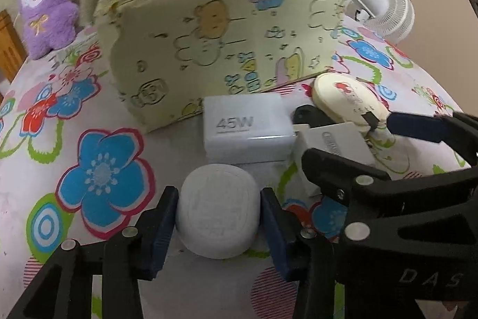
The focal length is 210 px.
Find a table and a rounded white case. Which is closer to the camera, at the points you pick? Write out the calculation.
Table: pixel (41, 171), depth: about 14.0 cm
Rounded white case: pixel (216, 211), depth: about 10.2 cm
Compare the depths: 10.2 < 14.0
Answer: rounded white case
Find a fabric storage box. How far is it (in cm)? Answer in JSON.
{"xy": [214, 39], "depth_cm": 11.8}
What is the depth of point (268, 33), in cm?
13.0
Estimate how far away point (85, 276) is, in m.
0.055
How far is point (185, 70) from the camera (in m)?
0.128
